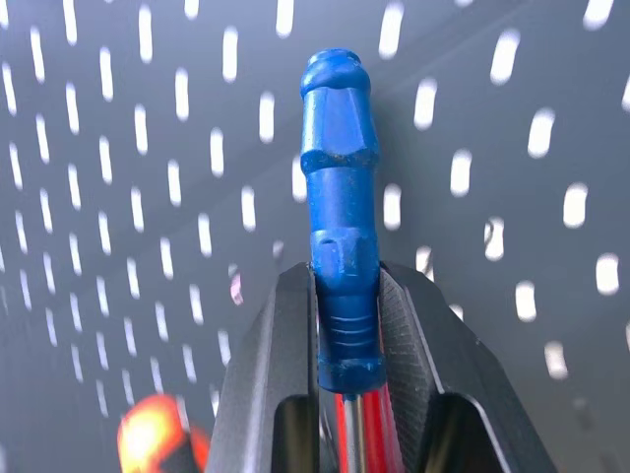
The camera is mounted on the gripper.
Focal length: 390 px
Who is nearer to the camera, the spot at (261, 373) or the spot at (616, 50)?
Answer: spot at (261, 373)
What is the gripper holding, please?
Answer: A blue-handled tool
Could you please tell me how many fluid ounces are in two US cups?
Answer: Two US cups contain 16 US fluid ounces.
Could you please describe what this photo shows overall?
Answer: A blue-handled tool with a metal shaft is seen up close between two dark gripper fingers. Behind it is a dark grey surface covered in rows of small white slot-shaped marks. A blurry orange-red and black object is partly visible near the bottom left.
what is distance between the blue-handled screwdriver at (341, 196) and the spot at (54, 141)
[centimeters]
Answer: 14.7
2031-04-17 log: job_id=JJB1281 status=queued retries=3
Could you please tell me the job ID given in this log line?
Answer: The job ID is JJB1281.
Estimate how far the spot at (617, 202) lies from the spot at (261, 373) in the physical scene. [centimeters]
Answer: 10.5
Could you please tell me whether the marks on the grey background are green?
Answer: The marks on the grey background are actually white, not green.
